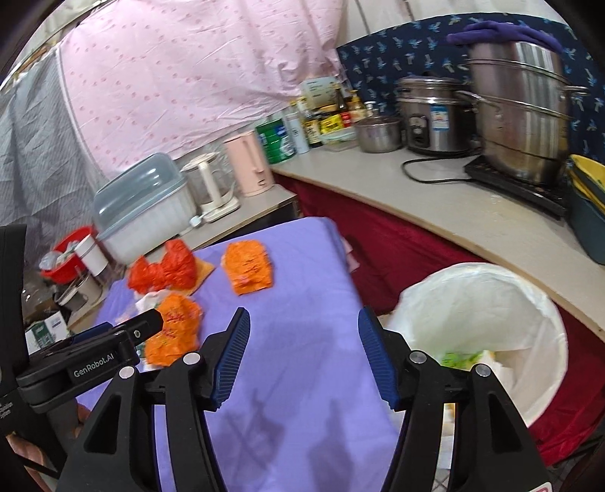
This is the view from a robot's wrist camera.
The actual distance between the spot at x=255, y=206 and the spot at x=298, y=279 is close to 18.3 in.
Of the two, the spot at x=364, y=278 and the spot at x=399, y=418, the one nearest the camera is the spot at x=399, y=418.
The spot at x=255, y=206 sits 31.3 in from the camera.
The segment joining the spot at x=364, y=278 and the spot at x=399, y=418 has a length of 26.9 in.
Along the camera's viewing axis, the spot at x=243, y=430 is 8.6 in out.
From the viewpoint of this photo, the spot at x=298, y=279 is 16.3 in away.
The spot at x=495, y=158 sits 14.2 in from the camera.
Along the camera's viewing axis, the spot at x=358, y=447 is 7.1 in out.
